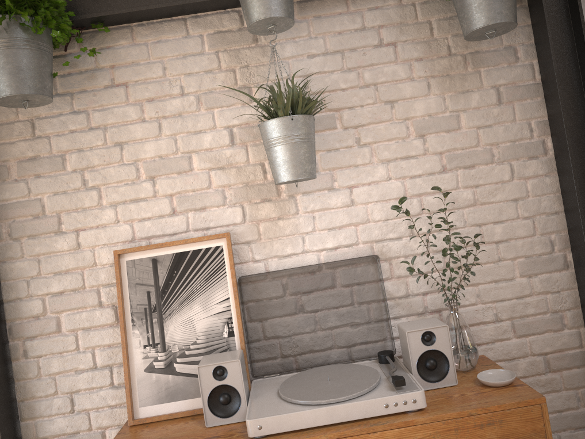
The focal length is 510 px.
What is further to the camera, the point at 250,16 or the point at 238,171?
the point at 238,171

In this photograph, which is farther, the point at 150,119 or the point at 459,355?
the point at 150,119

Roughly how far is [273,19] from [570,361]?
63.2 inches

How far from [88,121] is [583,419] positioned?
2.10m

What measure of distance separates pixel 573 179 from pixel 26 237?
6.41 ft

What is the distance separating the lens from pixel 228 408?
1.60 meters

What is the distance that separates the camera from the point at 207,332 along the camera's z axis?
176 cm

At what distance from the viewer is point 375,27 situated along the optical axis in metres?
1.86

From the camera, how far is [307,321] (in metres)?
1.84

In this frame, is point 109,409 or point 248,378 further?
point 109,409

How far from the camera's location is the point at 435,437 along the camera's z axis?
141 cm

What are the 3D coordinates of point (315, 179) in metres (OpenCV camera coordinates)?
(0.08, -0.15, 1.86)

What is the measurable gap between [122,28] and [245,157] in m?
0.65

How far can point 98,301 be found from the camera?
184 centimetres

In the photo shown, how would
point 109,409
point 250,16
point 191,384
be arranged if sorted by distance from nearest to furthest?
point 250,16 → point 191,384 → point 109,409

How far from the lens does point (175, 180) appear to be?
1.85 m

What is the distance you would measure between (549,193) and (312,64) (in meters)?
1.00

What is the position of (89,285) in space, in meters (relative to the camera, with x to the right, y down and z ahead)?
(-0.73, 0.23, 1.84)

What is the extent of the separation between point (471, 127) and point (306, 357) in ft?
3.38

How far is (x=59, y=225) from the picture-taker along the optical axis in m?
1.84

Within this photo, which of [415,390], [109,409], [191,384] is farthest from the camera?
[109,409]

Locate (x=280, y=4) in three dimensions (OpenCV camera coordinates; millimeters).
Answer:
(-37, -687, 1606)

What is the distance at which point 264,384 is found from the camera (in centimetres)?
173
